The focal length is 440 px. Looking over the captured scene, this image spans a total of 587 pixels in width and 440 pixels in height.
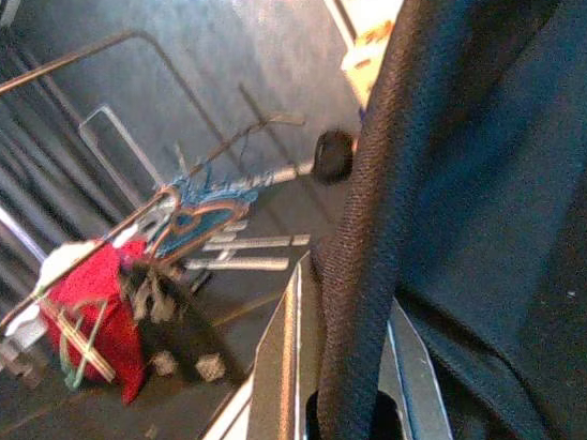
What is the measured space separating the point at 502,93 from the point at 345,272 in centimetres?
6.8

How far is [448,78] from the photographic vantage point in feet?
0.214

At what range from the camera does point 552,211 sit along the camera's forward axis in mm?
110

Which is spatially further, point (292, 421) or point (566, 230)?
point (566, 230)

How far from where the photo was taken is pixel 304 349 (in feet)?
0.232

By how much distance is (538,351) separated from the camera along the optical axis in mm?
104

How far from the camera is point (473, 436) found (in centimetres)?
9.3

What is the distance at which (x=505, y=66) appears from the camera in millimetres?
101

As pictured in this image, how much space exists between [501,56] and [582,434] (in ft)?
0.288

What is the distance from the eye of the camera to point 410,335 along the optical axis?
0.072 metres

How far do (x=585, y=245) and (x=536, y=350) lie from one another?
31 mm

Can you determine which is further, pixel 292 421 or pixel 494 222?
pixel 494 222

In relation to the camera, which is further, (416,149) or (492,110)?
(492,110)

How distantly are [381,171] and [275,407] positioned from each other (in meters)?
0.037

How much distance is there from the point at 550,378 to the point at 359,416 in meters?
0.066

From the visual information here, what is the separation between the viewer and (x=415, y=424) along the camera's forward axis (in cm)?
6.2

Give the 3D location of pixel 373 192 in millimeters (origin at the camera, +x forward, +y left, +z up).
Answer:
(64, -12, 4)

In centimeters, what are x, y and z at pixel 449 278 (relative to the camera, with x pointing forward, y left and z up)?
(10.0, -3.6, -1.3)

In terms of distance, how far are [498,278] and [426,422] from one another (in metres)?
0.055

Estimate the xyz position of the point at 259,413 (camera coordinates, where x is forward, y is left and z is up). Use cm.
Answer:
(6.5, 0.5, -2.8)

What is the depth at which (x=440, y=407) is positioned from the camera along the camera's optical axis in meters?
0.064
